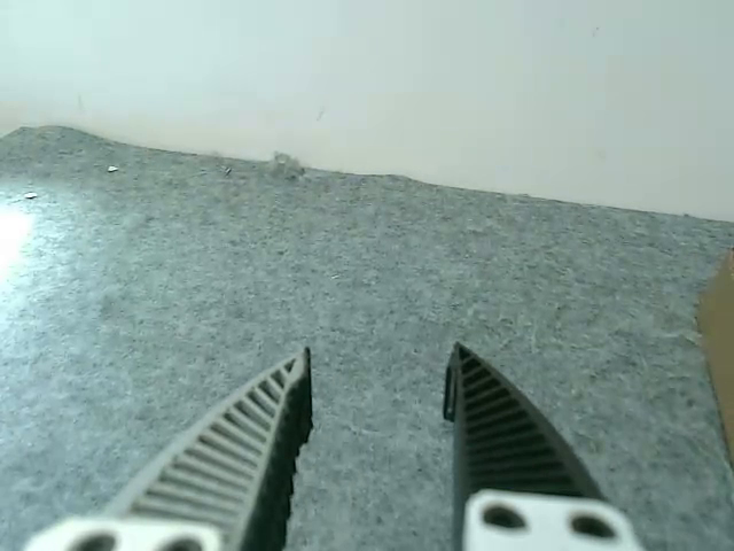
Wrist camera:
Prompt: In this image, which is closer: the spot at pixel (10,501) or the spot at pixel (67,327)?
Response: The spot at pixel (10,501), by the look of it.

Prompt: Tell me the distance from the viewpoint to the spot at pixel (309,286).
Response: Roughly 33.9 centimetres.

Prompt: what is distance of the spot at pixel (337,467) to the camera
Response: 23.7 centimetres, roughly.

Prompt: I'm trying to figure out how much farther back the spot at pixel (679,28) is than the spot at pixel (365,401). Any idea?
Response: 8.0 centimetres.

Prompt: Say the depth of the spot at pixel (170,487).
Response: Its depth is about 8.3 centimetres.

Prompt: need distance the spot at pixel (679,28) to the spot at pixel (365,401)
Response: My estimate is 32.4 centimetres.

